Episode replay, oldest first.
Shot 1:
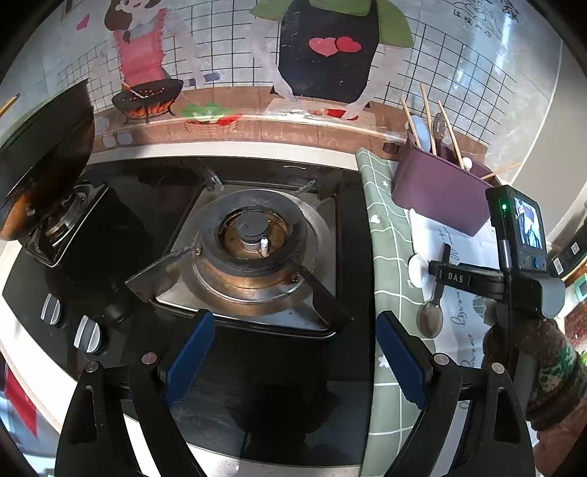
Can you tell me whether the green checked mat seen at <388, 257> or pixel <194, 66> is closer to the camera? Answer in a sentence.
The green checked mat seen at <388, 257> is nearer the lens.

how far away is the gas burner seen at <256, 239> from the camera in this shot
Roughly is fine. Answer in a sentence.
That's 23 centimeters.

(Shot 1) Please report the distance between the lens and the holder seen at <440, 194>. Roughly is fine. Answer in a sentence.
The depth is 28 centimeters.

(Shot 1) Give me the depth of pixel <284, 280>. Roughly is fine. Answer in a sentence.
Pixel <284, 280> sits about 23 centimeters away.

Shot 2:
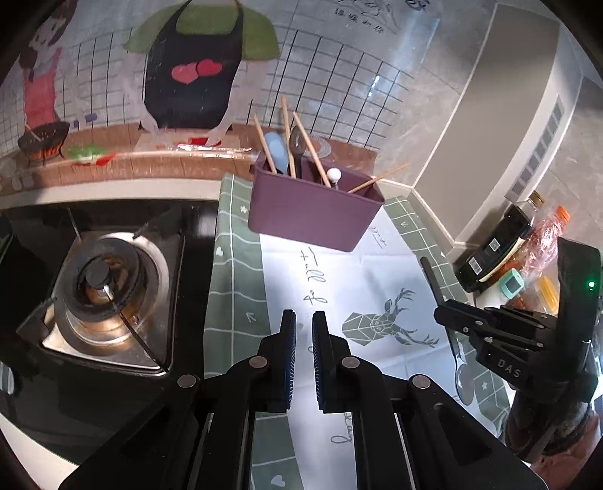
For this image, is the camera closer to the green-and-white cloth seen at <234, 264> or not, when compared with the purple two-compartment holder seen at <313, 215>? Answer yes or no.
yes

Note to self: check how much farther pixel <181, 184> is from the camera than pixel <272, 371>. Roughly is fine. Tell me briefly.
31 centimeters more distance.

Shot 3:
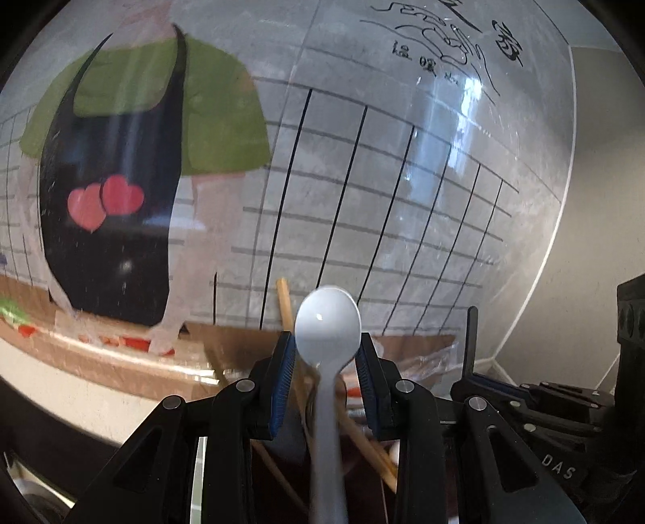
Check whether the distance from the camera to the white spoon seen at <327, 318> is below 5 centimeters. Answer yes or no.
no

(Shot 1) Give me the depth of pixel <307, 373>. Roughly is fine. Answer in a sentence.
It's about 18 centimeters away.

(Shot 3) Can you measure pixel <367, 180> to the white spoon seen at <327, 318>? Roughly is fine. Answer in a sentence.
It comes to 10 centimeters.

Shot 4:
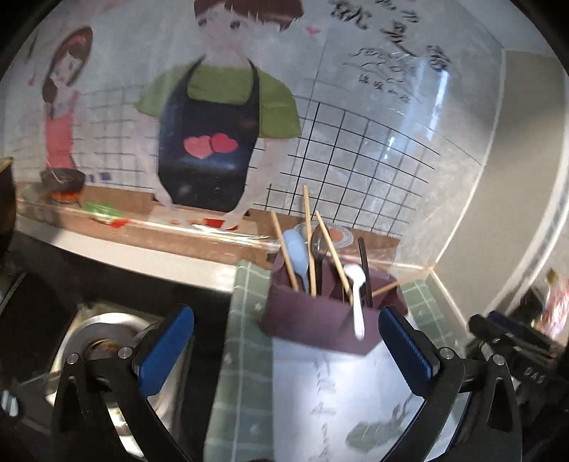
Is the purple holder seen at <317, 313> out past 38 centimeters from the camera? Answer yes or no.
no

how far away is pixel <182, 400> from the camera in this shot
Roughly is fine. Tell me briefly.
About 18 centimeters from the camera.

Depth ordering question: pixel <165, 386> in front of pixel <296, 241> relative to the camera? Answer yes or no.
yes

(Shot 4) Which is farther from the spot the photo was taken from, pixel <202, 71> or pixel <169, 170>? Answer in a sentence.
I think pixel <169, 170>.

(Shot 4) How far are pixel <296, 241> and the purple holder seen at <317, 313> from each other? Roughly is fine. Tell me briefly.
About 10 centimeters, straight-line.

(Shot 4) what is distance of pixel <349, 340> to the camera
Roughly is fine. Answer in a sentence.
Its depth is about 28 centimeters.

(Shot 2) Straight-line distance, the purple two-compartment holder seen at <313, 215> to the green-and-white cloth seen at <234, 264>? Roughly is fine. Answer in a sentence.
The distance is about 13 centimeters.

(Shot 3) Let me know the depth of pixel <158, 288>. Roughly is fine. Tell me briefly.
Looks like 17 centimeters.

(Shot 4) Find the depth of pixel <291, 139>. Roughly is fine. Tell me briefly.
About 30 centimeters from the camera.

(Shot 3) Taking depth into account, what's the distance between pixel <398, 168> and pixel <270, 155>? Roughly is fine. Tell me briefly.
Somewhere around 9 centimeters.

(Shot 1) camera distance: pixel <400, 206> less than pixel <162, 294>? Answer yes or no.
no

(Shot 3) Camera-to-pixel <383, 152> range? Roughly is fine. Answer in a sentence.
I'd say 16 centimeters.

